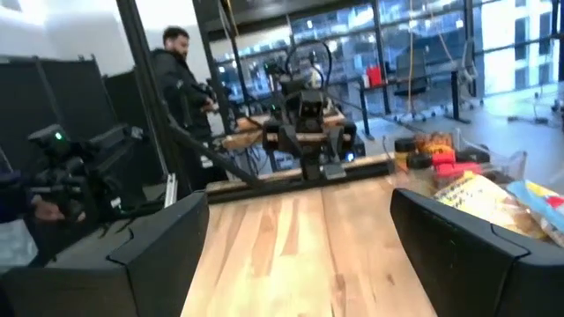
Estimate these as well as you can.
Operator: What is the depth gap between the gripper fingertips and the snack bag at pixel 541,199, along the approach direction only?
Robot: About 182 mm.
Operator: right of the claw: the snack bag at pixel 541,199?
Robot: Yes.
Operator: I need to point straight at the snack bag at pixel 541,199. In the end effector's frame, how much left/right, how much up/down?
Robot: 279 mm to the right, 99 mm down.
